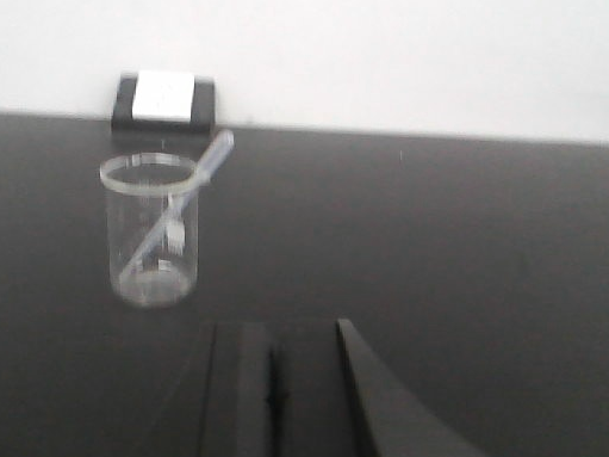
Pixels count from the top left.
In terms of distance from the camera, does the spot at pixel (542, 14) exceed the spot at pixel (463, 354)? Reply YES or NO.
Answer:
YES
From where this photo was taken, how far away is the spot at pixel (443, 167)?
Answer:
approx. 80.9 centimeters
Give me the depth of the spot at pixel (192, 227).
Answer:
approx. 44.8 centimeters
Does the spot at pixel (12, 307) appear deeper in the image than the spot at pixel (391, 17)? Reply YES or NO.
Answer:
NO
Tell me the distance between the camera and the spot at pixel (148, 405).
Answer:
approx. 34.5 centimeters
